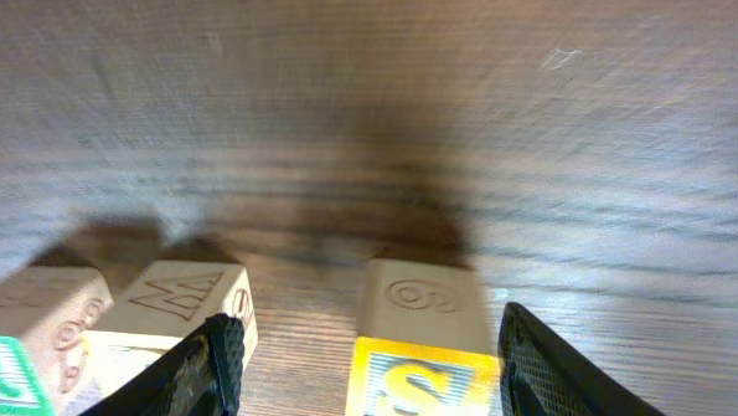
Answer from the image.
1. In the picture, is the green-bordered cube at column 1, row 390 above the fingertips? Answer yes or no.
No.
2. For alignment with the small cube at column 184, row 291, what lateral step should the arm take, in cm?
4.6 centimetres to the left.
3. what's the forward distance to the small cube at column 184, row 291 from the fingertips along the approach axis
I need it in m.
The small cube at column 184, row 291 is 0.015 metres ahead.
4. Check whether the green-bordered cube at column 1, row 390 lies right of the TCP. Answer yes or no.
no
